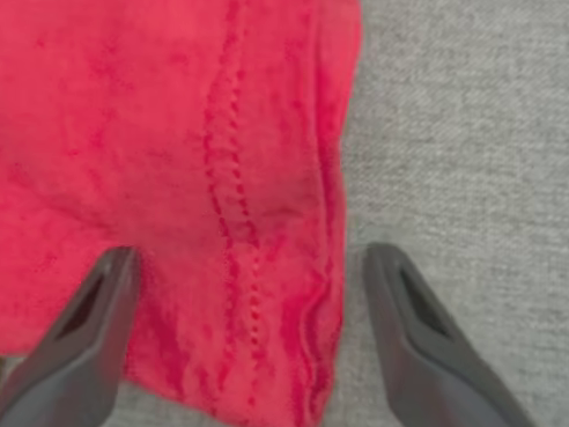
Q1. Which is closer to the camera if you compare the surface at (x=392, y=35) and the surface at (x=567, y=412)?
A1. The surface at (x=567, y=412) is in front.

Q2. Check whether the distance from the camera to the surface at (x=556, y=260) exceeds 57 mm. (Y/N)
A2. Y.

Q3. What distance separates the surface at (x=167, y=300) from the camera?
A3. 101 mm, roughly.

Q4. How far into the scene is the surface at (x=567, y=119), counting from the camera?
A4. I'd estimate 107 mm.

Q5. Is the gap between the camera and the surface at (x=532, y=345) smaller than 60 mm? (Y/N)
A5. N.

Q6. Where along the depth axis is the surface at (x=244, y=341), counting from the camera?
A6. About 97 mm.

